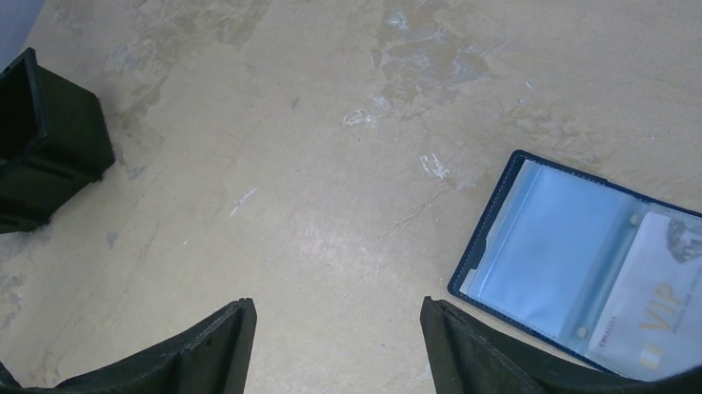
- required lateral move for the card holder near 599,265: right
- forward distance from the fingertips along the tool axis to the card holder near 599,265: 2.3 inches
